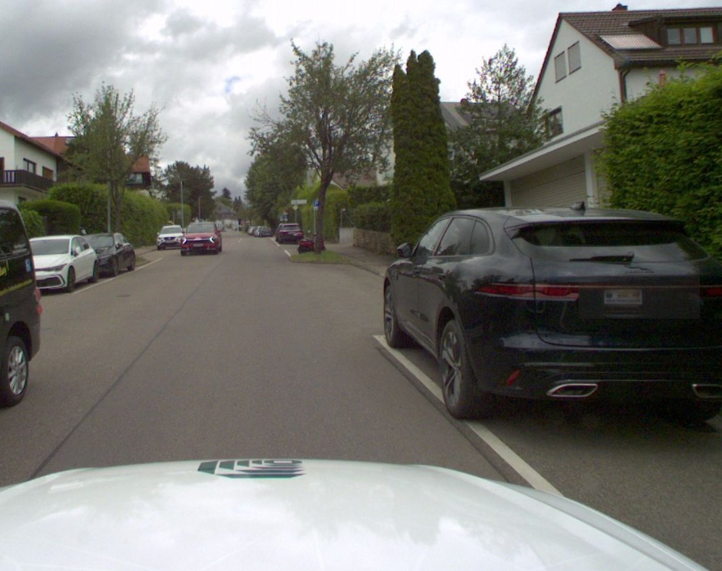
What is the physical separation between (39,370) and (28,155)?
42.6 meters

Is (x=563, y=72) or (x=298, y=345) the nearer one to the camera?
(x=298, y=345)

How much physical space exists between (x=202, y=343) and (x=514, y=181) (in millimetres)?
17427

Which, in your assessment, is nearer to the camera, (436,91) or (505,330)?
(505,330)

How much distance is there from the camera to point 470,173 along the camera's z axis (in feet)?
79.3

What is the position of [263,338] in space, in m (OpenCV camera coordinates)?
(-1.36, 0.70, 8.56)

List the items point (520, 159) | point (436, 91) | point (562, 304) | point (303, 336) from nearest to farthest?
point (562, 304)
point (303, 336)
point (520, 159)
point (436, 91)

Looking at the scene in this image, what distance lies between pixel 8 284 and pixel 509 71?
21.9 meters

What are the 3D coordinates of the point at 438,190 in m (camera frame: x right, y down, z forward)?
(2.56, -3.38, 23.28)

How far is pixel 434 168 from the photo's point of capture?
23.3 m

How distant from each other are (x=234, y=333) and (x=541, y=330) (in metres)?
5.25

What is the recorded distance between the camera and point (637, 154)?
29.5 feet

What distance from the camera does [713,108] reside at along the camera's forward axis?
294 inches

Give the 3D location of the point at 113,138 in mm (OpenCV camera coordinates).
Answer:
(-9696, -5581, 23148)

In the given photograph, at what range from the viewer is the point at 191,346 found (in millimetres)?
7827

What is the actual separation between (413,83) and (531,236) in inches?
769

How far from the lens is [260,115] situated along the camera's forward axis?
88.7 ft

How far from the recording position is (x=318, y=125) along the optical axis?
27543 millimetres

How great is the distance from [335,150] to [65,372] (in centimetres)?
2276

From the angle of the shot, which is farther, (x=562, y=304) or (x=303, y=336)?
(x=303, y=336)

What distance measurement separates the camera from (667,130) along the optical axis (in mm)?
8265

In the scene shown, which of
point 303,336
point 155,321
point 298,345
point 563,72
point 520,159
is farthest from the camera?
point 563,72

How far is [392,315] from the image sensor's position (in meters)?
7.94
